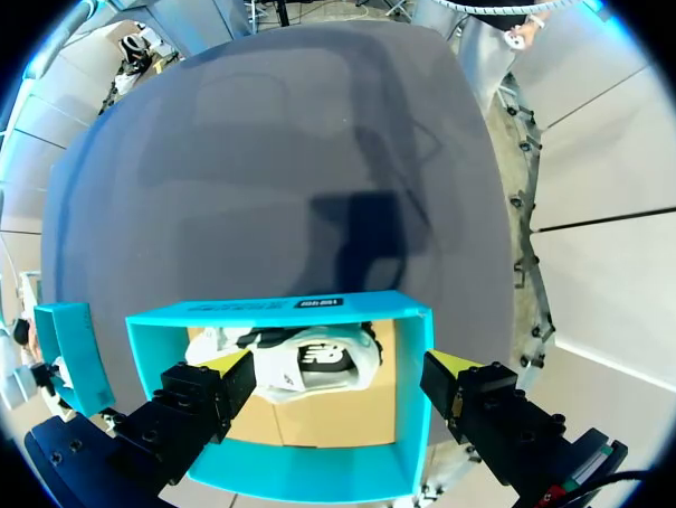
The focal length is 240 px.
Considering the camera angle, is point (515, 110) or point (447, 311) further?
point (515, 110)

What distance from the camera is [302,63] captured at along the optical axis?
368 millimetres

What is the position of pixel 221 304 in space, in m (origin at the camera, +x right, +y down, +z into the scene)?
(-0.164, 0.070, 0.300)

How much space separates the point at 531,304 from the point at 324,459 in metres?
1.466

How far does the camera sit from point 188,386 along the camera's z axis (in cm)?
6.0

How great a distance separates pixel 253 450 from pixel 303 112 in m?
0.628

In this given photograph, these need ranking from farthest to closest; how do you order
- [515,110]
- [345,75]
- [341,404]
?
[515,110]
[345,75]
[341,404]

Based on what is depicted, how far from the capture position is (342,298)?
11.74 inches

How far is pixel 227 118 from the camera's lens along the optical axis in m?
0.364

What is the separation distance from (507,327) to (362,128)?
440mm

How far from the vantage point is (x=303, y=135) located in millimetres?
359

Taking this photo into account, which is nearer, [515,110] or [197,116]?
[197,116]

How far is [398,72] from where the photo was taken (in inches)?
14.33

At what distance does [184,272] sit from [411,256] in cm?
38.2

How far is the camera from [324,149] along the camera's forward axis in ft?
1.172

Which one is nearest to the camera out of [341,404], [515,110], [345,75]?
[341,404]

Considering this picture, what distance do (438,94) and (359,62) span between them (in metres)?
0.173

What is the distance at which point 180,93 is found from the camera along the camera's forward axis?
0.371 metres

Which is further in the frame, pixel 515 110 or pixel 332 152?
pixel 515 110

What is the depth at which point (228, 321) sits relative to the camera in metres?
0.209

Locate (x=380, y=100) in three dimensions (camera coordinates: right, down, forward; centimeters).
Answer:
(7.6, -28.1, 36.1)

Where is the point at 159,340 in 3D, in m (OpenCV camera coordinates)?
(-0.273, 0.128, 0.265)

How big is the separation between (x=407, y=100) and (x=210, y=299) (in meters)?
0.497
